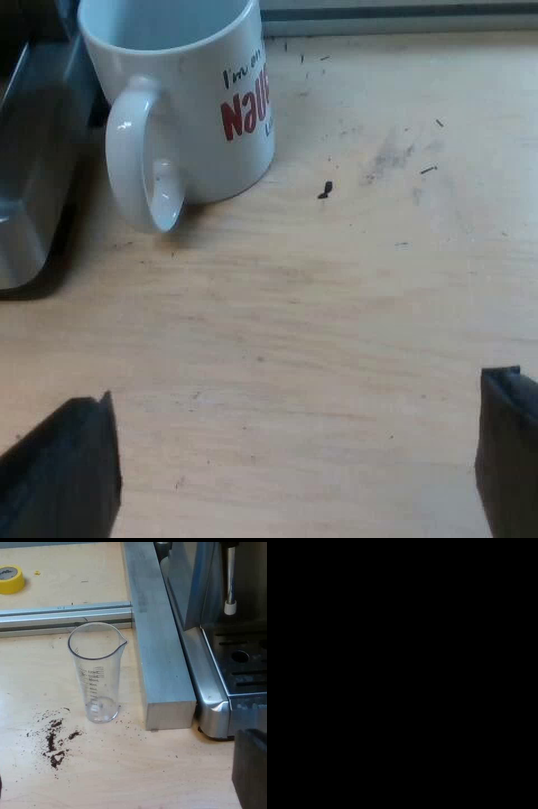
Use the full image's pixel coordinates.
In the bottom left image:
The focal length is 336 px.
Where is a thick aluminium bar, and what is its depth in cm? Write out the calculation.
Position in the image: (160, 653)
Opposite edges: (135, 637), (177, 632)
Apparent span = √((177 − 135)² + (637 − 632)²) = 42 px
Real span ≈ 5.3 cm
Distance from the camera = focal length × real span / apparent span = 336 × 5.3 / 42 = 42.4 cm
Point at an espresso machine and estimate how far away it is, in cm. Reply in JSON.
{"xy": [213, 653], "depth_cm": 38.2}
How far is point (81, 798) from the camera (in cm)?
33.6
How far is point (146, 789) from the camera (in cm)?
34.0
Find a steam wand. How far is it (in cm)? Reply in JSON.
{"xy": [230, 580], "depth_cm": 37.0}
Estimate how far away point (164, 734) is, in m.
0.381
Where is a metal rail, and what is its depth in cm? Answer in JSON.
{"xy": [35, 616], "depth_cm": 48.5}
